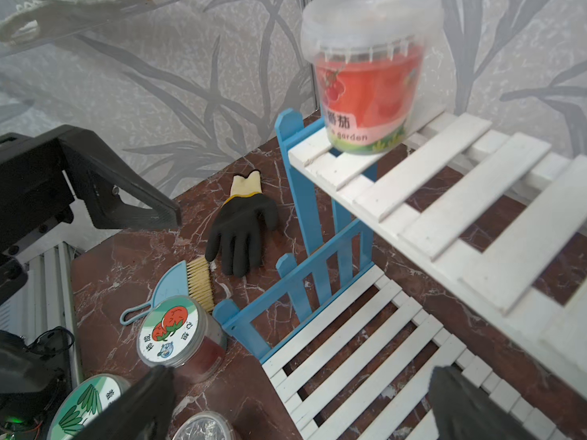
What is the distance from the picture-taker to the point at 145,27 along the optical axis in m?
0.504

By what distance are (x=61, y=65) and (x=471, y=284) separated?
2.124 ft

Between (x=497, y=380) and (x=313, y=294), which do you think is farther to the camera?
(x=313, y=294)

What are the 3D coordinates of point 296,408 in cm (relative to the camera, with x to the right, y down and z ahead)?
(0.4, 20.8, 31.4)

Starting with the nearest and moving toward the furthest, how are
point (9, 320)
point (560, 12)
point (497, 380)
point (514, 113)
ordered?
point (497, 380)
point (560, 12)
point (514, 113)
point (9, 320)

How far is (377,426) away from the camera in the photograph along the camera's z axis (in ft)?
0.950

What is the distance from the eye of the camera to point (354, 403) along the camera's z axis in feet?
1.005

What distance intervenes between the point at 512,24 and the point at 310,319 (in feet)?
1.572

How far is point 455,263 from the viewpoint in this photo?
11.7 centimetres

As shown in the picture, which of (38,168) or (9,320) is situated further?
(9,320)

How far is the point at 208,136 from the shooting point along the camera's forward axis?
673 millimetres

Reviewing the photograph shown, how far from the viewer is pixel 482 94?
446 mm

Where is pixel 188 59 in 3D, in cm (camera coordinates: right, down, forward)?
(-21.7, -31.1, 56.7)

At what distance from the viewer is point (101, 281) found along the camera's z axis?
518 mm

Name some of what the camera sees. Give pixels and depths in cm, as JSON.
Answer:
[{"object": "black glove", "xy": [241, 230], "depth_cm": 49.1}]

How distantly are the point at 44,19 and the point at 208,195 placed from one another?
341mm

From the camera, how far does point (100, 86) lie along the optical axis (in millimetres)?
511

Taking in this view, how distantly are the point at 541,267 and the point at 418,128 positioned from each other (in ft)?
0.339
